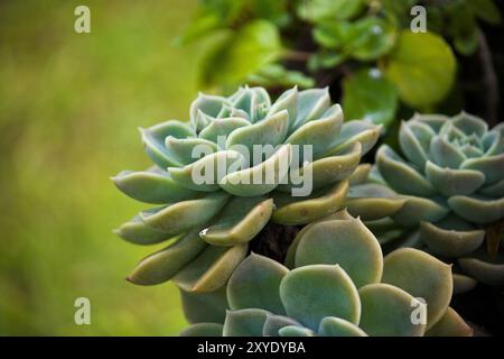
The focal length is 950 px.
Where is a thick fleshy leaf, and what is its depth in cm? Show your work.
Location: (343, 249)
Edge pixels: (302, 237), (382, 261)
Apparent size = sqrt((382 - 302)^2 + (261 - 237)^2) = 84 px
Real size ≈ 3.6 cm
Distance = focal length * real size / apparent size = 950 * 3.6 / 84 = 40.7 cm
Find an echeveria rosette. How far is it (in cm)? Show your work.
Location: (332, 290)
Edge pixels: (184, 298), (450, 283)
Apparent size = sqrt((450 - 184)^2 + (298 - 283)^2) = 266 px
Real size ≈ 11.5 cm
Distance = focal length * real size / apparent size = 950 * 11.5 / 266 = 41.1 cm
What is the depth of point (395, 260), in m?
0.42
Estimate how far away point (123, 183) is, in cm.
44.2
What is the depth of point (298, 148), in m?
0.43
